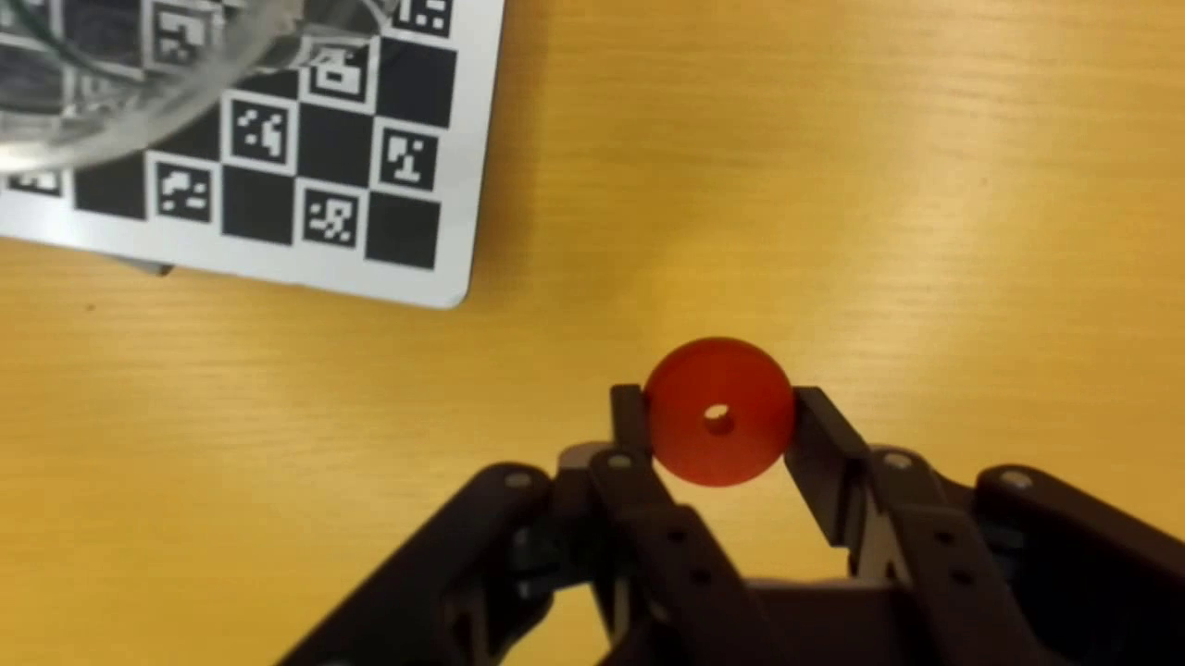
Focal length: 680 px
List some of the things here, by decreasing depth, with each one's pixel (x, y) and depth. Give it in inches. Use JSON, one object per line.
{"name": "checkered calibration board", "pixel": [361, 174], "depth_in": 7.3}
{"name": "clear plastic container", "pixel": [82, 82], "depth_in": 7.0}

